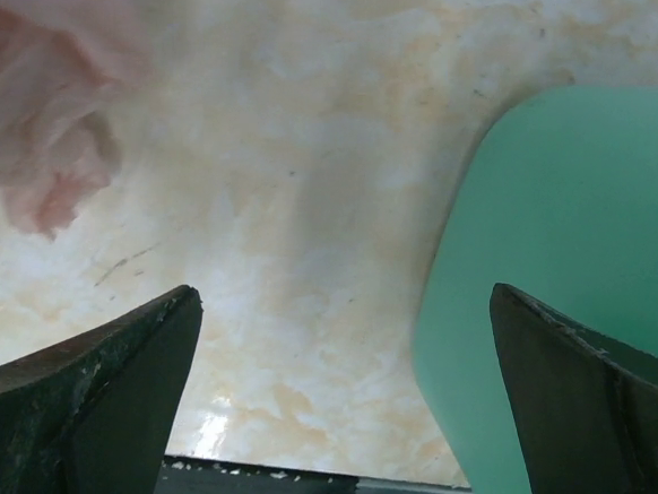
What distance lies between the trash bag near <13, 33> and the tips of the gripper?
103 millimeters.

